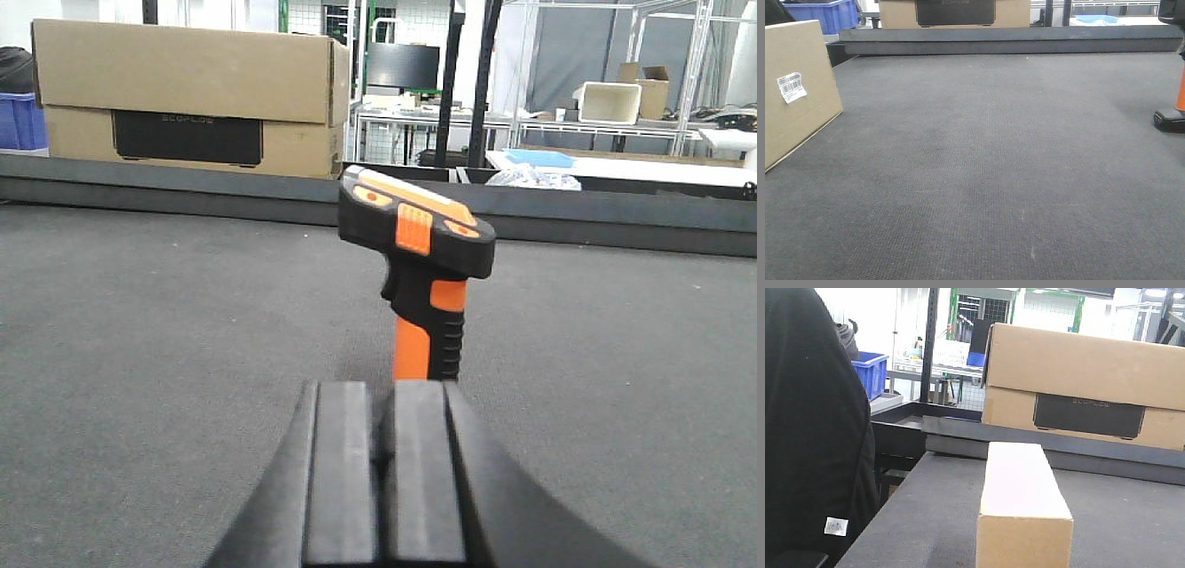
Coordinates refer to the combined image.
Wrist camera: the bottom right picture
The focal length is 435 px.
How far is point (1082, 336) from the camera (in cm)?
91.1
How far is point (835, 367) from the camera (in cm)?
81.4
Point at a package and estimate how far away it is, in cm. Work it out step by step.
Pixel: (1024, 529)
Edge pixels: (978, 518), (1072, 528)
Apparent span = √((1072 - 978)² + (528 - 518)²) = 95 px
Physical span ≈ 5.1 cm
Depth = focal length × physical span / apparent span = 435 × 5.1 / 95 = 23.4 cm
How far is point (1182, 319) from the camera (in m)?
1.65
